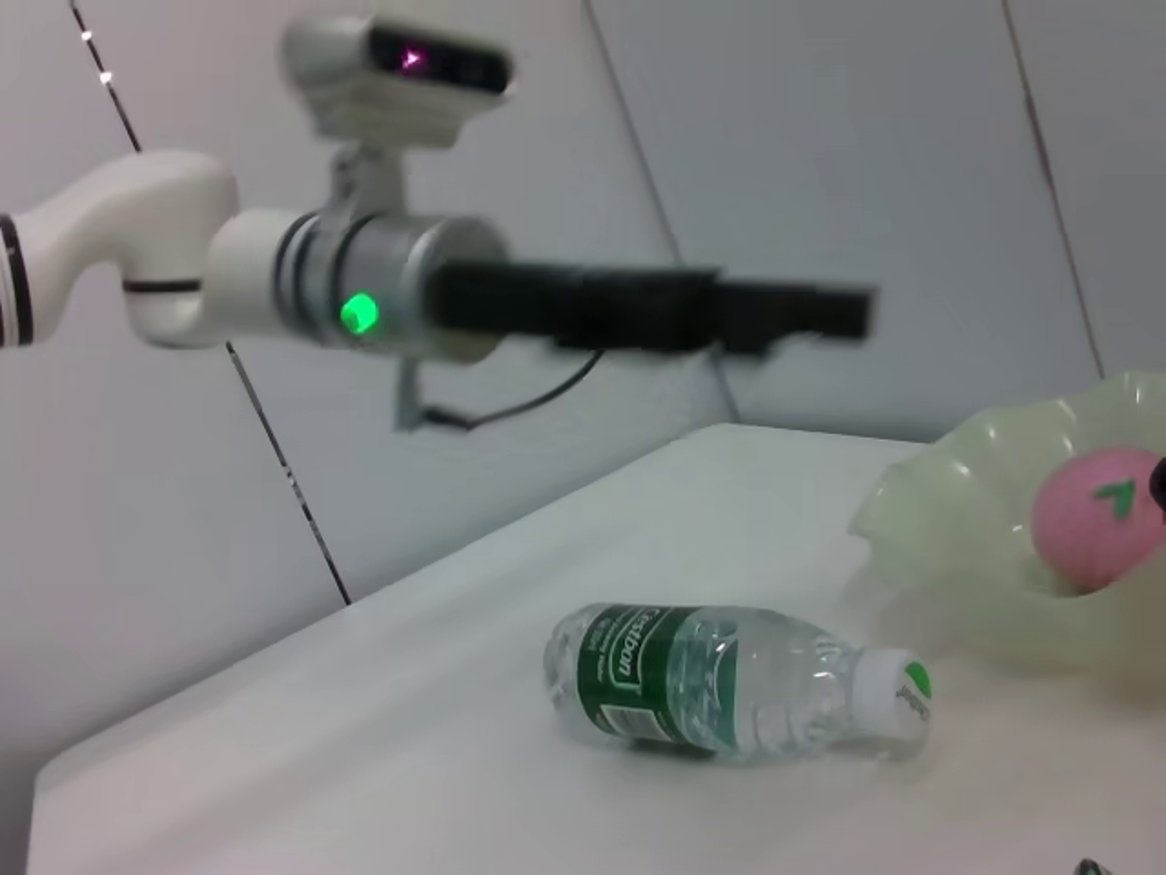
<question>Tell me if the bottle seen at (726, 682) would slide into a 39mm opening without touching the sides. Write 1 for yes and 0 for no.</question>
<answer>0</answer>
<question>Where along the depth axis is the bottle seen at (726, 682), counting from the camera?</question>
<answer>44.3cm</answer>
